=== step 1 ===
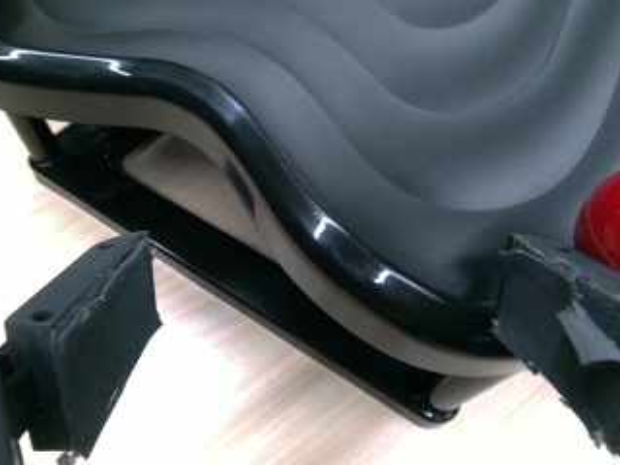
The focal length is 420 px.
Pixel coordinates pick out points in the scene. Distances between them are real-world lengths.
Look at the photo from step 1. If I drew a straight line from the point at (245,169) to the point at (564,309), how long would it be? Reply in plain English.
The 3D distance between the point at (245,169) and the point at (564,309) comes to 2.7 in.
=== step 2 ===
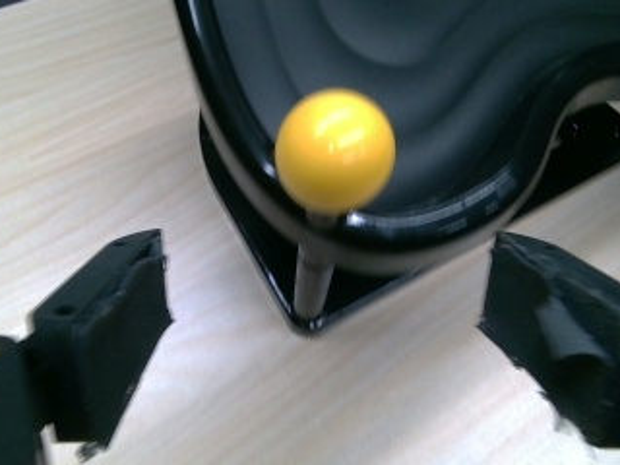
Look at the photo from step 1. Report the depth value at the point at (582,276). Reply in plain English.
The distance between the camera and the point at (582,276) comes out to 3.0 in.
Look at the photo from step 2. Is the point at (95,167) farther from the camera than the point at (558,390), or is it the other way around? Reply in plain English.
Of the point at (95,167) and the point at (558,390), the one farther from the camera is the point at (95,167).
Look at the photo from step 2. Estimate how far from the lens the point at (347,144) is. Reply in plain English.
Measured from the camera, the point at (347,144) is 3.4 in away.
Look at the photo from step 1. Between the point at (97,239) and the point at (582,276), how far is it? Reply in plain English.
The straight-line distance between the point at (582,276) and the point at (97,239) is 8.8 in.
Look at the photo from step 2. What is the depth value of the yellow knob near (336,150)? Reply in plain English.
In camera coordinates, the yellow knob near (336,150) has a depth of 3.4 in.
